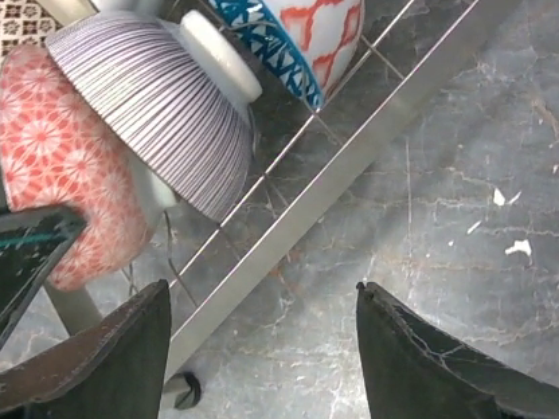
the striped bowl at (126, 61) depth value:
19 cm
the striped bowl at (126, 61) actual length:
9 cm
